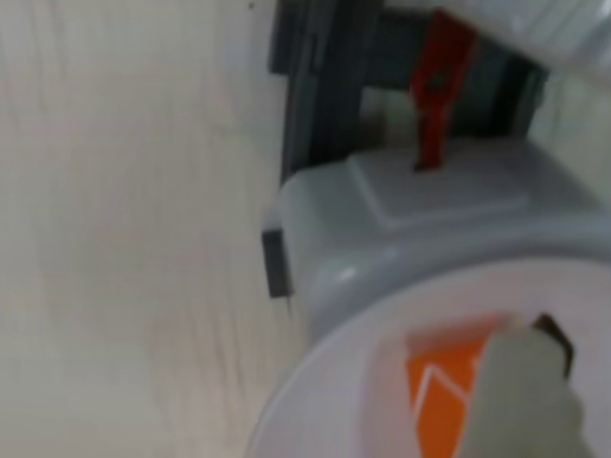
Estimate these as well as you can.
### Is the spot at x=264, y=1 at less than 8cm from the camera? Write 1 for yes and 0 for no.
0

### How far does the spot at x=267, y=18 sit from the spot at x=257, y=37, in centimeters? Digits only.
0.4

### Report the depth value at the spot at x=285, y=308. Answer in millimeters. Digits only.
167

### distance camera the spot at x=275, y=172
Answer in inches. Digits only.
5.8

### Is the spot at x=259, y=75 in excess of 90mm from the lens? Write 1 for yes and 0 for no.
1

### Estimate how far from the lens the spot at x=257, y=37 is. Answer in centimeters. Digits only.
13.0

